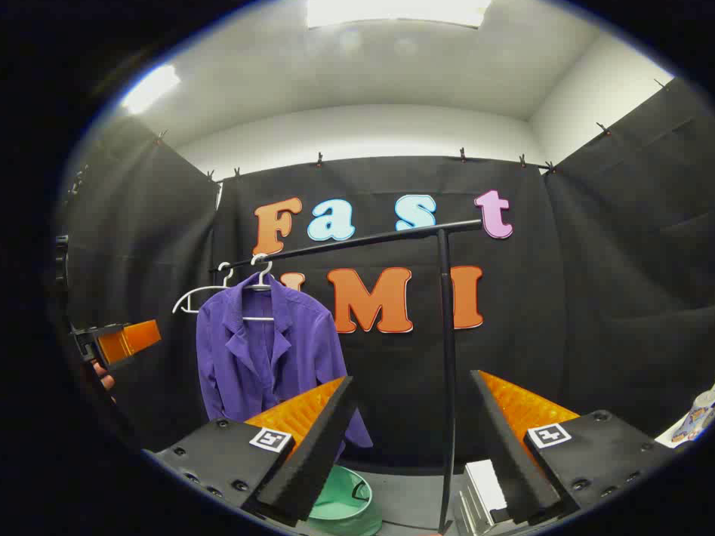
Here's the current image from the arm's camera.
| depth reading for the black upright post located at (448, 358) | 32.0 cm |
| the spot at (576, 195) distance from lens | 74.9 cm |
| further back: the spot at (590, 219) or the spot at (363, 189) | the spot at (363, 189) |
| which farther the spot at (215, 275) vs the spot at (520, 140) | the spot at (520, 140) |
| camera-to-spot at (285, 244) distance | 122.9 cm |
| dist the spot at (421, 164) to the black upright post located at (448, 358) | 120.3 cm |
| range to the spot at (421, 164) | 118.6 cm |
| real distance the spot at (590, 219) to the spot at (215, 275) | 168.6 cm |
